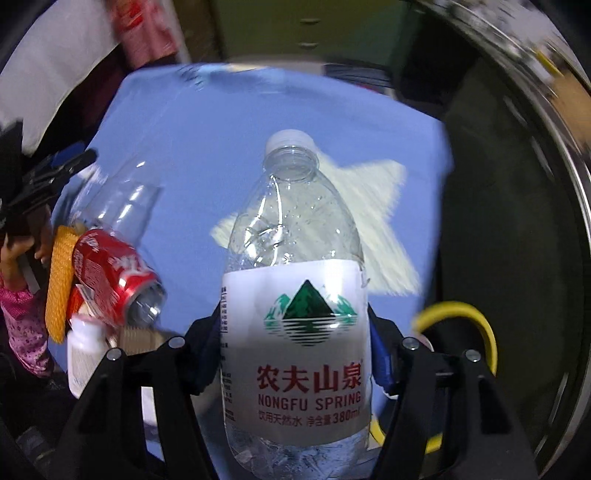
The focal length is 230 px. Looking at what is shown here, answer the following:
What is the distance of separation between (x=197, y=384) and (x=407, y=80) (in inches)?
63.08

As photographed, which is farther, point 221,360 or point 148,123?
point 148,123

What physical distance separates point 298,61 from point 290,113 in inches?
63.80

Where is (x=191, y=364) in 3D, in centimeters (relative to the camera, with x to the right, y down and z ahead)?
(-3.8, 4.6, 7.0)

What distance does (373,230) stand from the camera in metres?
0.215

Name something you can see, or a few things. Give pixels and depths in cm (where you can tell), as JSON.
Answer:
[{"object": "red cola can", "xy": [114, 277], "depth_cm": 14.8}, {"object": "yellow ring", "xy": [472, 325]}, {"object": "small white bottle", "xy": [85, 354]}, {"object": "blue tablecloth", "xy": [221, 147], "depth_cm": 24.4}, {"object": "cup", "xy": [118, 206], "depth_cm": 22.6}]

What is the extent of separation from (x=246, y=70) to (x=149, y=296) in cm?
32.3

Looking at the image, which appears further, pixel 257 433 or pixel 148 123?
pixel 148 123

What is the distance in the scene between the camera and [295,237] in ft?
0.303

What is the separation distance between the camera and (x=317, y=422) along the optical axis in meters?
0.061

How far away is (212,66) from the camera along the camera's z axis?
0.875 ft

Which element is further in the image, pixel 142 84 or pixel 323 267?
pixel 142 84

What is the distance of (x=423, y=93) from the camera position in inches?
34.84

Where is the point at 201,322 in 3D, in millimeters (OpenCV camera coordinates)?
(-41, 35, 90)

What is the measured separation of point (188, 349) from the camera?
0.074 meters

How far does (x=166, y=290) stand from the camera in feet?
0.654

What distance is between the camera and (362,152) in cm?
23.8

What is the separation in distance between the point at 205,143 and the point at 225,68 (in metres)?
0.148
